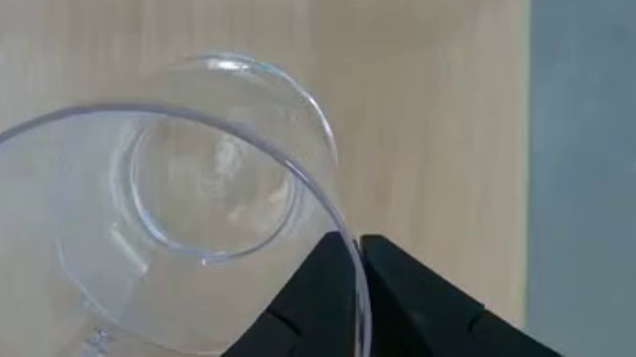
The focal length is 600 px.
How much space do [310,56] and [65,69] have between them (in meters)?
0.078

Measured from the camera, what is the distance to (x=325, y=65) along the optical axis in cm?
20.2

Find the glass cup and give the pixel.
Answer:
(141, 251)

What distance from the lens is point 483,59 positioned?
215mm

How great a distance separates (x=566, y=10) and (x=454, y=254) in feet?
3.910

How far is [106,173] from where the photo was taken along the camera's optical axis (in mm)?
183

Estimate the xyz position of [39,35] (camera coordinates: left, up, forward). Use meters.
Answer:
(0.086, 0.044, 0.183)

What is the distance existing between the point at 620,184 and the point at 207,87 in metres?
1.289

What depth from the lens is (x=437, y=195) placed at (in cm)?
21.4

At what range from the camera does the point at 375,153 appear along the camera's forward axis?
0.208 meters

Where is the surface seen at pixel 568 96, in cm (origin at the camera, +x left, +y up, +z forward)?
(-52.4, 17.2, 125.6)

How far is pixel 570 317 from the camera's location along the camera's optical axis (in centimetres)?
127.0

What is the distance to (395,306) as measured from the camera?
0.083 meters

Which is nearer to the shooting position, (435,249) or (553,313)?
(435,249)

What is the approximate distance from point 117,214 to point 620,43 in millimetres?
1338

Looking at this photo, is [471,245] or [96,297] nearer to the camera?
[96,297]

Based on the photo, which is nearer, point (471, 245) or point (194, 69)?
point (194, 69)

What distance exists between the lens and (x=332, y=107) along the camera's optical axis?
0.668 ft
